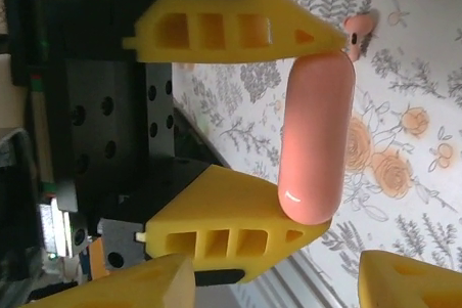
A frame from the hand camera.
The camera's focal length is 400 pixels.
The width of the pink case seen at 322,79 is 20 millimetres.
The depth at the pink case seen at 322,79 is 122 millimetres.
